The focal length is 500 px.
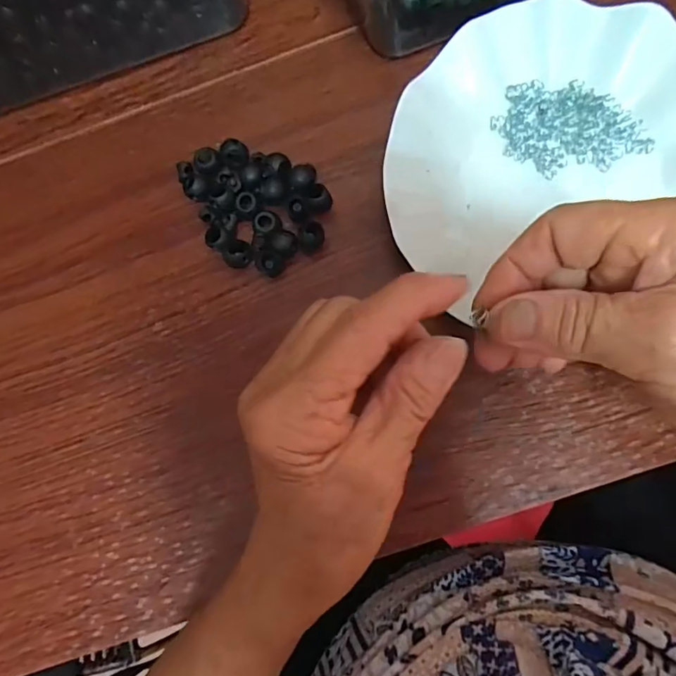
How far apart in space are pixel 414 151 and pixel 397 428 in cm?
16.4

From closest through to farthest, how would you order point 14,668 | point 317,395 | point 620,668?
1. point 317,395
2. point 620,668
3. point 14,668

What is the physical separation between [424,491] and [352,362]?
129mm

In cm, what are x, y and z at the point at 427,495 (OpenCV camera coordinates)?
(4.6, 8.2, 26.2)

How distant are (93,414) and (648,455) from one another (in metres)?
0.294

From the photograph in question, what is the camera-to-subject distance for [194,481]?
0.270 m

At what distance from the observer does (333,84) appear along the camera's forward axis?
30.2cm

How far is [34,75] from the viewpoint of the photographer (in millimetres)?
300

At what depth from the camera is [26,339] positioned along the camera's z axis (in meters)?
0.295

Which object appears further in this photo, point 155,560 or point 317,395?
point 155,560

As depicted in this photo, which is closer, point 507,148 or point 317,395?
point 317,395

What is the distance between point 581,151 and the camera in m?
0.272

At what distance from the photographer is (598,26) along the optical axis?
10.46 inches

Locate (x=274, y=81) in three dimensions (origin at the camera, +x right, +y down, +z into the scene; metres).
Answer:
(-0.038, -0.156, 0.306)

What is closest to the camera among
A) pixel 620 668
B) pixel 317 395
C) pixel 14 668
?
pixel 317 395

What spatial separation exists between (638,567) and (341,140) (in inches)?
12.20

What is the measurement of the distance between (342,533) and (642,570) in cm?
23.3

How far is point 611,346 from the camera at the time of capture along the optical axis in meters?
0.162

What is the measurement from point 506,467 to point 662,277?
0.452 ft

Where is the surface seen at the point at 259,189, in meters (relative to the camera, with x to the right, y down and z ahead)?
(-0.044, -0.082, 0.279)

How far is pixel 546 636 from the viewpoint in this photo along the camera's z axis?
0.839 ft

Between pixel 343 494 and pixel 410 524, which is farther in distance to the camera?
pixel 410 524

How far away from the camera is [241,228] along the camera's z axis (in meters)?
0.286
